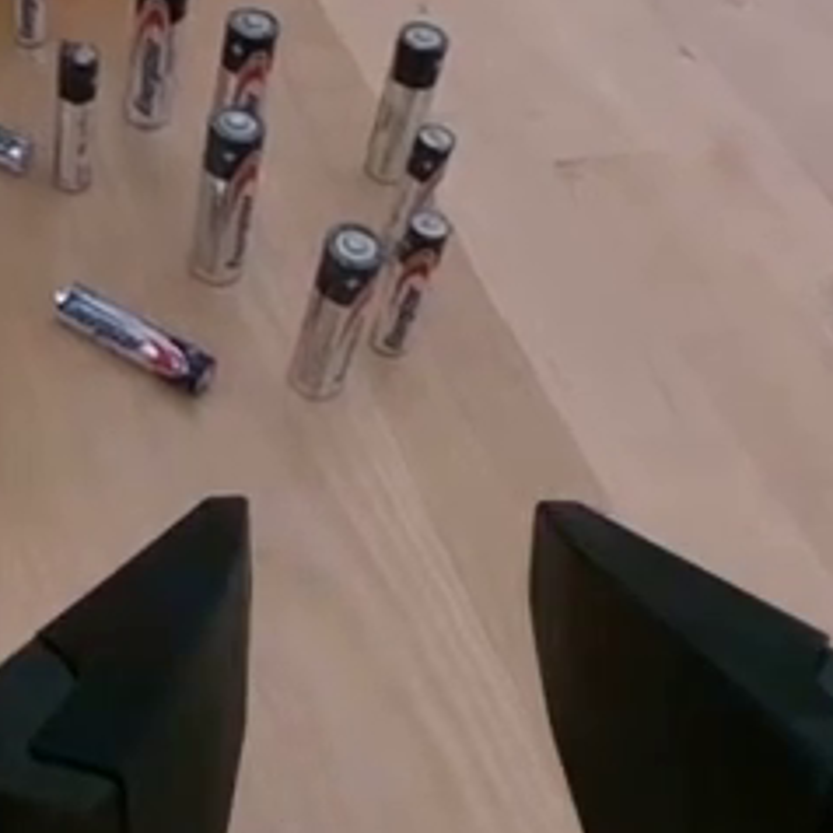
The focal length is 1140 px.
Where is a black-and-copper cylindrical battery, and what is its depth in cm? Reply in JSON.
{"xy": [418, 50], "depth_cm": 30.6}
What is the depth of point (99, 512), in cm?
25.1
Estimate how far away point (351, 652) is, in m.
0.24
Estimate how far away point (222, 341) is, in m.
0.29
